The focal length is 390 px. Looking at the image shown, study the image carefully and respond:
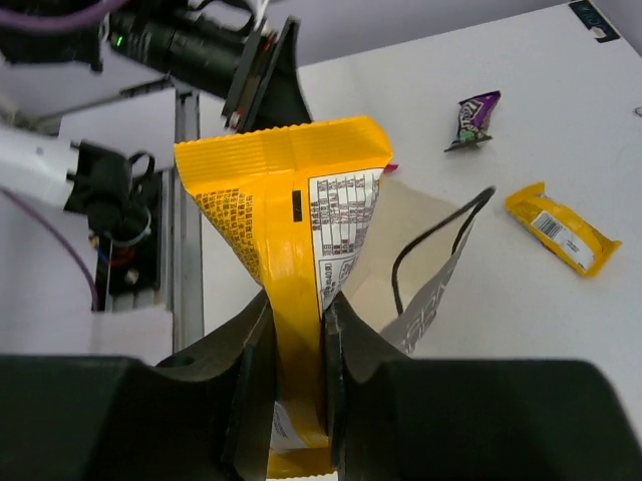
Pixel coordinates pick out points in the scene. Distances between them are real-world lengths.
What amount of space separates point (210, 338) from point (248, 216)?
1.60 inches

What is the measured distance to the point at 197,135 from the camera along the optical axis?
2.187ft

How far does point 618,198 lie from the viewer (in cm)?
49.2

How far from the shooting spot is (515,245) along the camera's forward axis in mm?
485

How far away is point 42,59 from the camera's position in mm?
307

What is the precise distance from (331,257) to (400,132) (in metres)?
0.522

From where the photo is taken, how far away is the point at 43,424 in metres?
0.030

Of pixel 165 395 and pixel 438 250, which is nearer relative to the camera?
pixel 165 395

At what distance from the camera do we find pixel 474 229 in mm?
504

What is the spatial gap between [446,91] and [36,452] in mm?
682

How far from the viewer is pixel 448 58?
65.3 cm

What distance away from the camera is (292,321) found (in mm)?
114

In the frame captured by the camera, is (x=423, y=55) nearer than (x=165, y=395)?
No

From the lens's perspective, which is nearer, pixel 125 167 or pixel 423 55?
pixel 125 167

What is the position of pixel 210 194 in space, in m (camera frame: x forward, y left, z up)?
(0.122, 0.035, 0.016)

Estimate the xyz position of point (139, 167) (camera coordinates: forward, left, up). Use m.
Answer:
(0.642, 0.298, 0.130)

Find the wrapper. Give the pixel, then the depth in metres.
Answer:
(290, 220), 0.117 metres

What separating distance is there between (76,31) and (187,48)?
8.0 cm
